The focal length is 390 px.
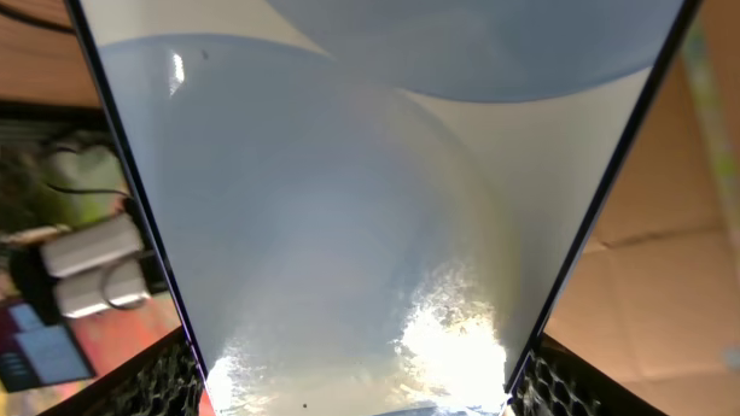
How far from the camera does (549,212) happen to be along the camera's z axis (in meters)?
0.065

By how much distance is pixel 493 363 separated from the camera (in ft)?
0.280

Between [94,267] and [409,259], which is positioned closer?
[409,259]

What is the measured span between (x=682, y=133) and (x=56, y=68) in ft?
3.221

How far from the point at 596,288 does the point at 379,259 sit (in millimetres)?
940

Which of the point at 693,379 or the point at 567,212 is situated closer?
the point at 567,212

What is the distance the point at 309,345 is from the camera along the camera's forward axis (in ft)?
0.277

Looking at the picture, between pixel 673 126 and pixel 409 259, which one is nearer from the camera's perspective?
pixel 409 259

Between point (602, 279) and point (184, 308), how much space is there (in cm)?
95.0

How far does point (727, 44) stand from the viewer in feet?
2.247

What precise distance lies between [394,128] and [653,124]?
36.55 inches

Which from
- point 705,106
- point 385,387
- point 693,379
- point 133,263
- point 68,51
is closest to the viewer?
point 385,387

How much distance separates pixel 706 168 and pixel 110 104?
39.03 inches

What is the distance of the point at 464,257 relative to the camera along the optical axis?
7.0cm

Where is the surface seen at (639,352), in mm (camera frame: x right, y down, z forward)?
(580, 312, 841)

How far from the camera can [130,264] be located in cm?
47.7

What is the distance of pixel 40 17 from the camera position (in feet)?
0.841

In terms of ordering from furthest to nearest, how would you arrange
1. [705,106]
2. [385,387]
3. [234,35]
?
[705,106] > [385,387] > [234,35]

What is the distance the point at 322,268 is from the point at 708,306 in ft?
3.326

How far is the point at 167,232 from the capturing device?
0.225 feet

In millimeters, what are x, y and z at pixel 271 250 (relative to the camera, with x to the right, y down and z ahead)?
(-18, 8, 70)

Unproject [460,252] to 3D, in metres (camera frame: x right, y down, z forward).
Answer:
(0.016, 0.008, 0.070)

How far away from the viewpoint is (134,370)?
6.7cm
